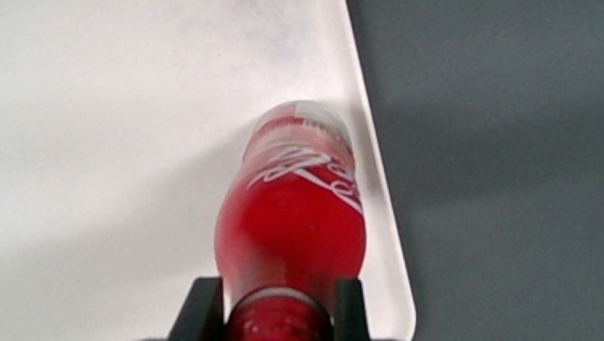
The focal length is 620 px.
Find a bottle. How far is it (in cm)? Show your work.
Location: (291, 219)
Edges: (219, 271), (357, 271)
Apparent span = 357 − 219 = 138 px
Real span ≈ 4.1 cm
Depth = focal length × real span / apparent span = 620 × 4.1 / 138 = 18.4 cm
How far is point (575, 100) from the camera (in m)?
0.308
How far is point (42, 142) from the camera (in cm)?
30.9
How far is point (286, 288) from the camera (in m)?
0.151
